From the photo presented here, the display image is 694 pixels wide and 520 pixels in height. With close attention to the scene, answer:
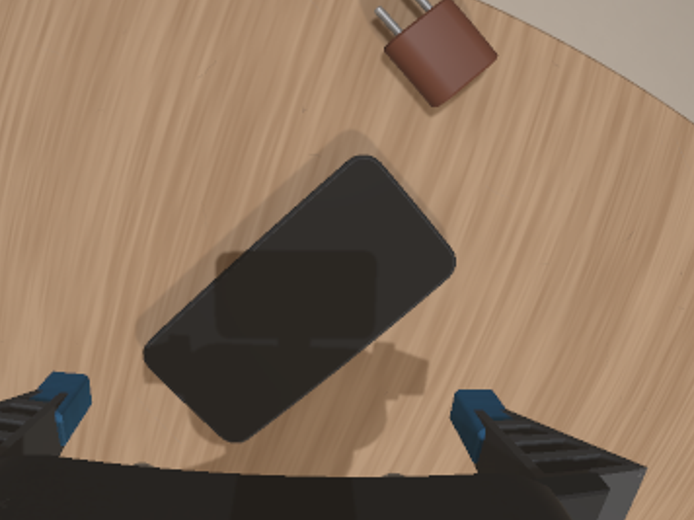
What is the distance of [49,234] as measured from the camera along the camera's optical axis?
23.2cm

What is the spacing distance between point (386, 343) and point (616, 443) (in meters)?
0.17

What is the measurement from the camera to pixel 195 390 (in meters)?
0.25

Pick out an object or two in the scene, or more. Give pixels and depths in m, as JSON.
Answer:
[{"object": "phone", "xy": [301, 300], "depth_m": 0.243}, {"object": "charger", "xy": [437, 49], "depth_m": 0.210}]

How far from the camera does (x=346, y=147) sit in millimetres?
238

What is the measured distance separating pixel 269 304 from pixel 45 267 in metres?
0.12

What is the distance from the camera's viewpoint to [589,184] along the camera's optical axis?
25.2 centimetres

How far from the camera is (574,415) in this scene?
28.0cm

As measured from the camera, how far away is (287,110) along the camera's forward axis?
9.13 inches

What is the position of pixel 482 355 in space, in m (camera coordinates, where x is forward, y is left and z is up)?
(0.266, -0.073, -0.050)

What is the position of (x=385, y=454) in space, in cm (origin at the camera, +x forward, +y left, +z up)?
(27.4, -2.3, -10.7)

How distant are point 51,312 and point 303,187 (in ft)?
0.48

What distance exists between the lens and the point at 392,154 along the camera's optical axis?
0.789 ft

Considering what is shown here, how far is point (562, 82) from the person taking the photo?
0.788 feet
